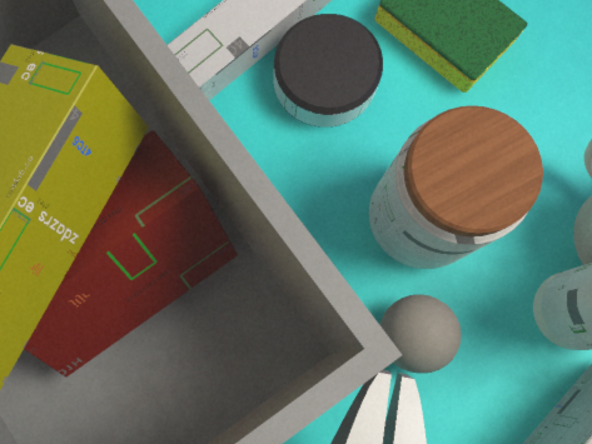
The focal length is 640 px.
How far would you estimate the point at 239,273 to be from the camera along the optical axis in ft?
1.632

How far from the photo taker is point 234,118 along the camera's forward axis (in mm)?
529

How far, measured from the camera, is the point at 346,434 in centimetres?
35.5

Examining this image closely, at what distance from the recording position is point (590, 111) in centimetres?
54.6

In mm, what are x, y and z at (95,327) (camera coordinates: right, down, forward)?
(-139, 73, 428)

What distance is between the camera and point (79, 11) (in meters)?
0.525

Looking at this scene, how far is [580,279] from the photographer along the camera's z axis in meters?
0.445

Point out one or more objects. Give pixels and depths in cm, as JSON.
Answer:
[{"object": "can", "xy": [327, 69], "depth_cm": 50.4}]

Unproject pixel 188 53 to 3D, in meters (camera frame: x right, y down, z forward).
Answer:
(-0.085, -0.132, 0.500)

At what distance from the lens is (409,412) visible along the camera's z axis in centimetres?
35.8

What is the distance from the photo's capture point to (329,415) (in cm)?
48.0
